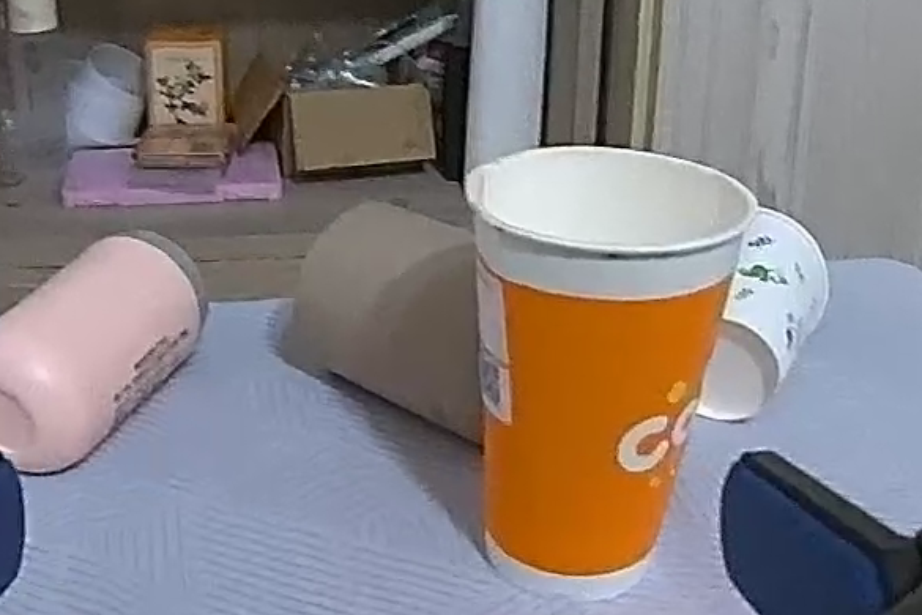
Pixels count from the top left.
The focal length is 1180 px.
[request] A scanner reads this picture one horizontal line at a time, beginning with the top line. Which of the orange paper cup at (602, 251) or the pink bottle at (51, 380) does it reach first?
(A) the orange paper cup
(B) the pink bottle
[reply] A
[request] If the orange paper cup at (602, 251) were stacked directly on top of the pink bottle at (51, 380), which way would the orange paper cup at (602, 251) have to shift sideways in the image: right or left?
(A) right
(B) left
[reply] B
[request] Which sits closer to the frame's left border: the pink bottle at (51, 380) or the orange paper cup at (602, 251)?
(A) the pink bottle
(B) the orange paper cup
[reply] A
